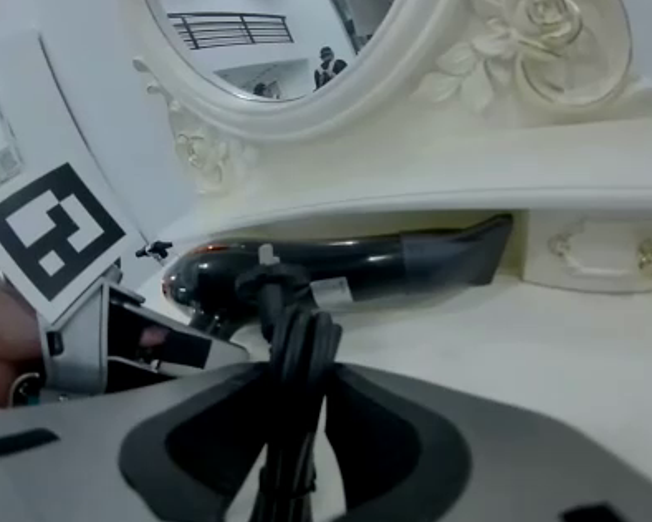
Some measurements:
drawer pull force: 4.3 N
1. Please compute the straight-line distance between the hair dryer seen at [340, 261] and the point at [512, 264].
14.2 cm.
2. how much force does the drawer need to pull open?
4.3 N
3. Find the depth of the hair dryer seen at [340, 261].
17.3 cm.
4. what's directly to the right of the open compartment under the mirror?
A small drawer with an ornate handle is right next to it.
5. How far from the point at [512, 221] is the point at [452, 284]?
6.0 cm.
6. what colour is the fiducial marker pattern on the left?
The marker is black on a white background.
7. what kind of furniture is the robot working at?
It's a white vanity or dressing table with carved floral trim.
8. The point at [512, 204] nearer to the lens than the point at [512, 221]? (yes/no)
Yes.
